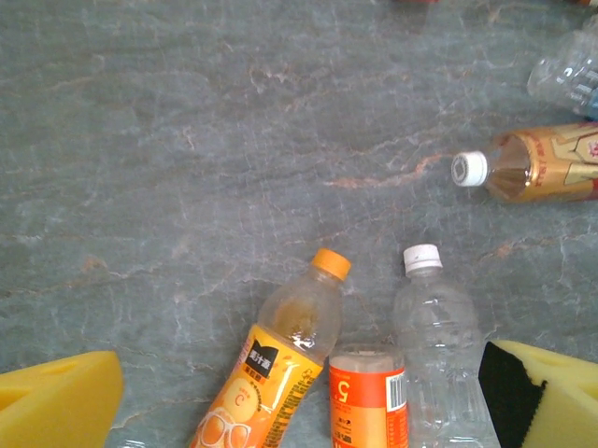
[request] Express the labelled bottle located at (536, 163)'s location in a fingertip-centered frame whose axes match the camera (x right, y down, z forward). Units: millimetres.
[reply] (199, -85, 208)
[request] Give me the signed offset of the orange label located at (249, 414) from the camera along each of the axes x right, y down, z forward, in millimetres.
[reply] (-31, 131, 251)
